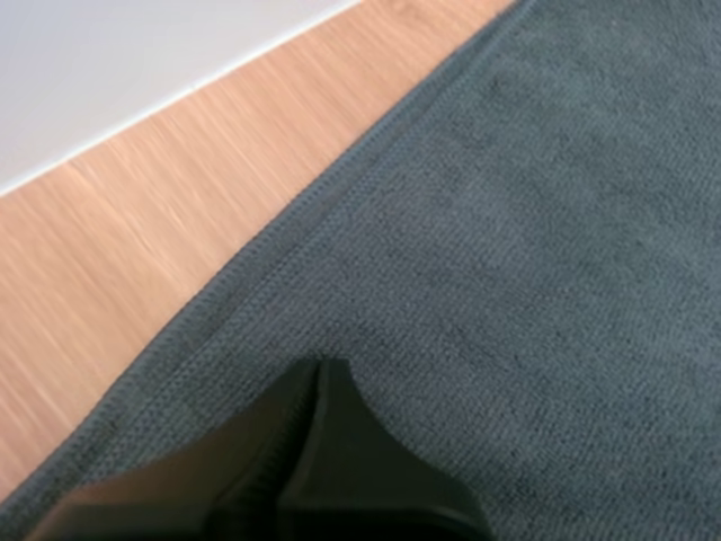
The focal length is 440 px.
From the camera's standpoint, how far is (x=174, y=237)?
0.429 feet

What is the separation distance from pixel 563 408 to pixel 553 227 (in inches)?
2.28

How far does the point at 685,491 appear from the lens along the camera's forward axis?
128 mm

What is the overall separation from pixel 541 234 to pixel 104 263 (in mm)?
135

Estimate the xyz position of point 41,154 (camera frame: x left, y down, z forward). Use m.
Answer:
(0.097, -0.033, 0.128)

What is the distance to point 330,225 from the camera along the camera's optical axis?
13.6 centimetres

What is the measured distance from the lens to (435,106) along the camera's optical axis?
15.3 cm

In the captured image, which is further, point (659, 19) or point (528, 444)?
point (659, 19)

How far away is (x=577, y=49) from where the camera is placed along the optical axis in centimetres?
16.8

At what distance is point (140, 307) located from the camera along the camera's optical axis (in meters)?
0.124

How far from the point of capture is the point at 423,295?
5.24 inches

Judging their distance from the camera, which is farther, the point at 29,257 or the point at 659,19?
the point at 659,19

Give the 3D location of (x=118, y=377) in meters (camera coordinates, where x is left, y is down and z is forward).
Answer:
(0.068, 0.030, 0.118)

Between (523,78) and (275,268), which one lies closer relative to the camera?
(275,268)

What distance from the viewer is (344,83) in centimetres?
15.2

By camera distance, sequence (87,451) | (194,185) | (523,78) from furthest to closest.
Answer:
(523,78), (194,185), (87,451)

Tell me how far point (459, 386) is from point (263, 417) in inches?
2.55

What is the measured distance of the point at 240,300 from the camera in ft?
0.421

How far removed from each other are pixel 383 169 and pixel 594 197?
7.4cm

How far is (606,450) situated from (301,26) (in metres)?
0.171

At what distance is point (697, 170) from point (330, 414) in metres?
0.160

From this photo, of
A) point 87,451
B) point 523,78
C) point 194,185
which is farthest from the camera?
point 523,78

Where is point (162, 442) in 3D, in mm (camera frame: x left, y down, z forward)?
(55, 47, 117)
